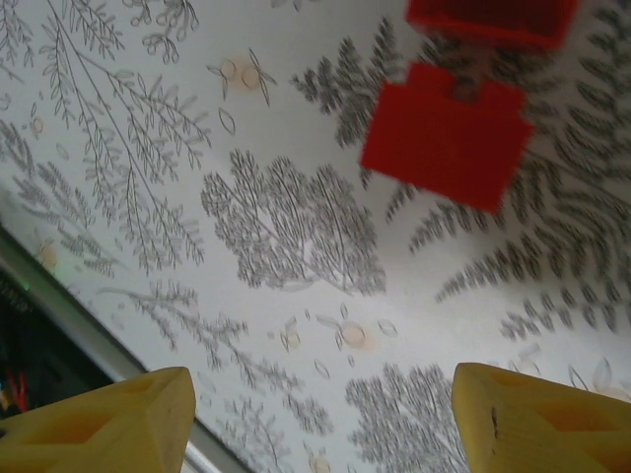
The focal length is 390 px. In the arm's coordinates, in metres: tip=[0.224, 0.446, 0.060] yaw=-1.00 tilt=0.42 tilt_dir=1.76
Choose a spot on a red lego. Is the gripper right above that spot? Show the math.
Red lego: at (448, 147)
Spot straight below the gripper: (372, 303)
Gap right in the image ~ 0.024 m
Gap up in the image ~ 0.055 m
Image right, in the arm's axes = (cos(yaw), sin(yaw)) = (cos(-1.00), sin(-1.00)) = (0.540, -0.841)
Image up, in the arm's axes = (-sin(yaw), cos(yaw)) = (0.841, 0.540)
Move = gap right * image right + gap up * image up = 0.024 * (0.540, -0.841) + 0.055 * (0.841, 0.540) = (0.059, 0.010) m
Goal = tip + move = (0.224, 0.446) + (0.059, 0.010) = (0.283, 0.456) m
Distance to move = sqrt(0.059**2 + 0.010**2) = 0.060 m
Lined up (within 0.02 m)? 0.060 >= 0.02, so no
